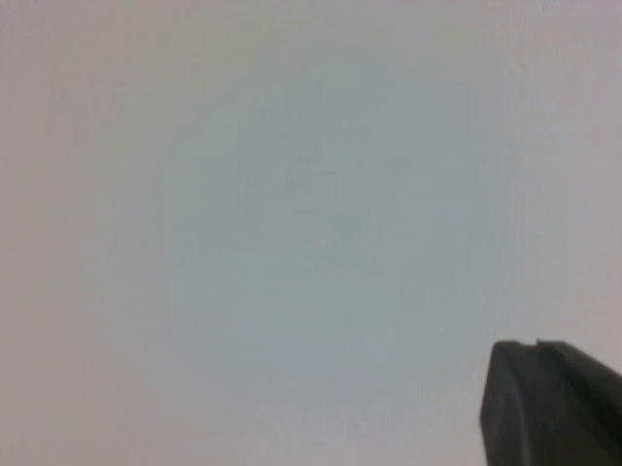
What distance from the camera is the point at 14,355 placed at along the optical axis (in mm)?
304

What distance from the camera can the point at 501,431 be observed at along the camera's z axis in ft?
0.346

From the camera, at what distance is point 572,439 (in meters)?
0.080

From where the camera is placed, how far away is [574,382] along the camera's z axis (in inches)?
3.81

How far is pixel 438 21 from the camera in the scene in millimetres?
281
